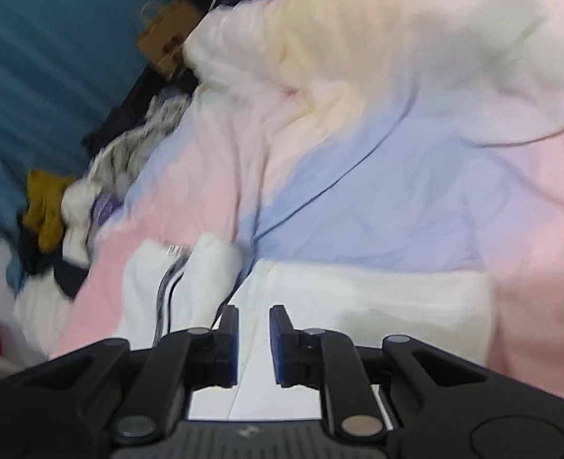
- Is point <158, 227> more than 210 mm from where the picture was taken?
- yes
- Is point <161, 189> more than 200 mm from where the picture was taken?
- yes
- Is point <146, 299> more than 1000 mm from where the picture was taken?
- no
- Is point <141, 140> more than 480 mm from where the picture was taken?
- yes
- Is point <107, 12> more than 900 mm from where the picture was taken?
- yes
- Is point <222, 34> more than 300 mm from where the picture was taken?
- yes
